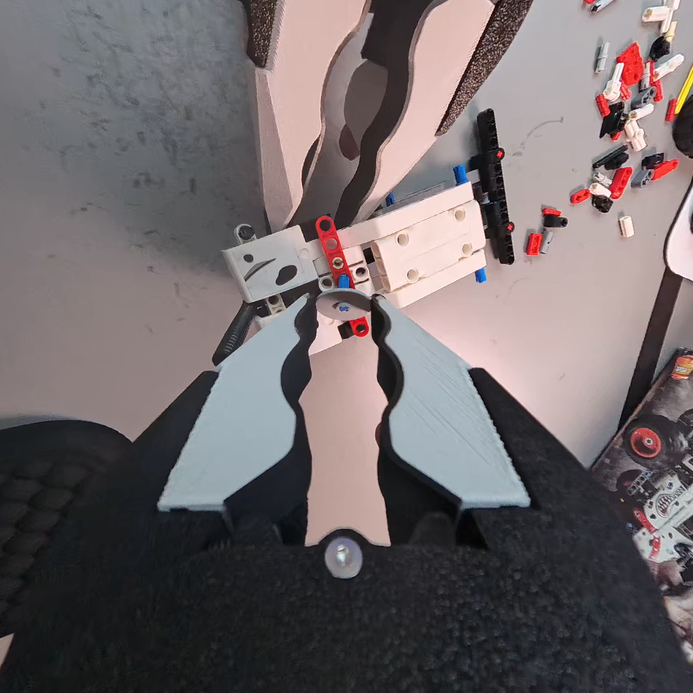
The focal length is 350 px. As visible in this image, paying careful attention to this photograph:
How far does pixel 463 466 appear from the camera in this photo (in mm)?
70

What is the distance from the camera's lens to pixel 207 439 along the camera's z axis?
7.5 centimetres

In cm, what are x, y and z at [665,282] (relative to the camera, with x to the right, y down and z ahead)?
(30.2, -6.2, 32.6)

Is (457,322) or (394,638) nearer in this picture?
(394,638)

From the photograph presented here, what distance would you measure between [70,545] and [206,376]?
0.142 ft

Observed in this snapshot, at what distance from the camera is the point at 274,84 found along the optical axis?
0.343ft

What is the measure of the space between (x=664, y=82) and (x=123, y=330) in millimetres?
424

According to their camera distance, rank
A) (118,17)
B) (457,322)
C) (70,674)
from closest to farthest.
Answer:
(70,674)
(118,17)
(457,322)

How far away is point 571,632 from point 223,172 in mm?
222

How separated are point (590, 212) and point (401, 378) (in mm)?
283

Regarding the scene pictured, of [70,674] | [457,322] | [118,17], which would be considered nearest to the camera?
[70,674]

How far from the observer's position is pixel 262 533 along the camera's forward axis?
5.9 centimetres

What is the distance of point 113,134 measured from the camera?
0.564 ft

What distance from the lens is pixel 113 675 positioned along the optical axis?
4.3 cm

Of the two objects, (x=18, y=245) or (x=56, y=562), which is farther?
(x=18, y=245)

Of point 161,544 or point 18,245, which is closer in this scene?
point 161,544

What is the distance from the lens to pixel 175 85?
6.81 inches

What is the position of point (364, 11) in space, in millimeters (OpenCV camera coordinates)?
(5, -100, 99)

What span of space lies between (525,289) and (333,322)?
19.5 cm

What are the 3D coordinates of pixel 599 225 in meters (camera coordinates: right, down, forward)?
(0.209, -0.101, 0.282)

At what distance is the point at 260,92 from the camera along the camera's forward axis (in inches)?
4.21

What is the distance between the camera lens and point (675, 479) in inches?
12.46
